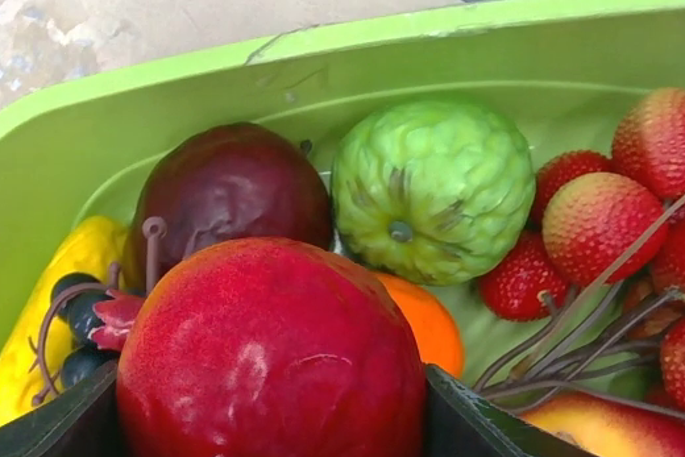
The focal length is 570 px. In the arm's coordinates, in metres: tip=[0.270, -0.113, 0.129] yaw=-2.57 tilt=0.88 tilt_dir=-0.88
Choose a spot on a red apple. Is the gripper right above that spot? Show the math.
Red apple: pixel (270, 393)
Spot straight below the gripper: (278, 383)
Offset right in the image ≈ 0.006 m
Offset up in the image ≈ 0.003 m
Image right, in the arm's axes = (cos(yaw), sin(yaw)) = (cos(-2.57), sin(-2.57)) = (-0.841, -0.541)
Image up, in the arm's axes = (-sin(yaw), cos(yaw)) = (0.541, -0.841)
Move = offset right × image right + offset up × image up = 0.006 × (-0.841, -0.541) + 0.003 × (0.541, -0.841) = (-0.003, -0.006) m
Target = tip + move = (0.270, -0.113) + (-0.003, -0.006) = (0.267, -0.119) m
Distance to move = √((-0.003)² + (-0.006)²) = 0.007 m
Lined up (within 0.02 m)? 0.007 < 0.02, so yes
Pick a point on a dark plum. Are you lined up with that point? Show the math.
Dark plum: pixel (231, 188)
Spot straight below the gripper: (278, 383)
Offset right in the image ≈ -0.023 m
Offset up in the image ≈ 0.061 m
Image right, in the arm's axes = (cos(yaw), sin(yaw)) = (cos(-2.57), sin(-2.57)) = (-0.841, -0.541)
Image up, in the arm's axes = (-sin(yaw), cos(yaw)) = (0.541, -0.841)
Move = offset right × image right + offset up × image up = -0.023 × (-0.841, -0.541) + 0.061 × (0.541, -0.841) = (0.052, -0.039) m
Target = tip + move = (0.270, -0.113) + (0.052, -0.039) = (0.322, -0.152) m
Distance to move = √(0.052² + (-0.039)²) = 0.065 m
Lined up (within 0.02 m)? 0.065 ≥ 0.02, so no
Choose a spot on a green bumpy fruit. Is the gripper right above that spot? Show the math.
Green bumpy fruit: pixel (432, 188)
Spot straight below the gripper: (278, 383)
Offset right in the image ≈ 0.045 m
Offset up in the image ≈ 0.058 m
Image right, in the arm's axes = (cos(yaw), sin(yaw)) = (cos(-2.57), sin(-2.57)) = (-0.841, -0.541)
Image up, in the arm's axes = (-sin(yaw), cos(yaw)) = (0.541, -0.841)
Move = offset right × image right + offset up × image up = 0.045 × (-0.841, -0.541) + 0.058 × (0.541, -0.841) = (-0.006, -0.073) m
Target = tip + move = (0.270, -0.113) + (-0.006, -0.073) = (0.264, -0.186) m
Distance to move = √((-0.006)² + (-0.073)²) = 0.073 m
Lined up (within 0.02 m)? 0.073 ≥ 0.02, so no
